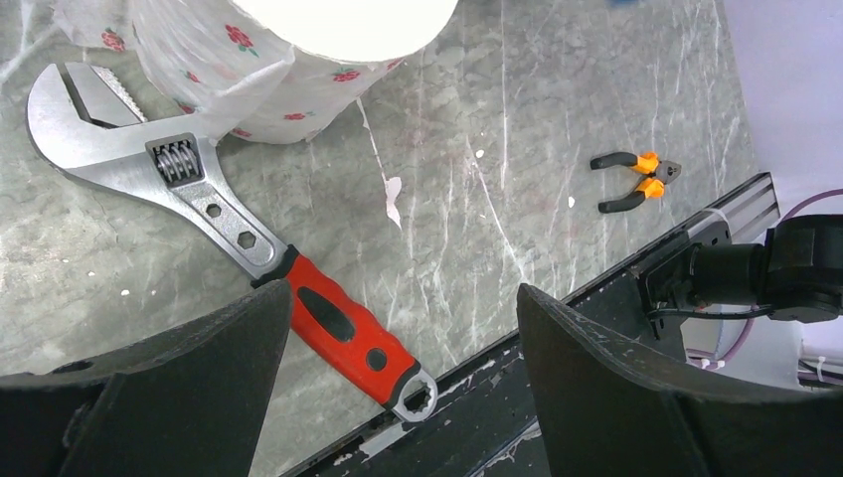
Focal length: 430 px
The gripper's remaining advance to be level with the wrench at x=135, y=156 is 66 millimeters.
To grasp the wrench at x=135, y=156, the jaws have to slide left.
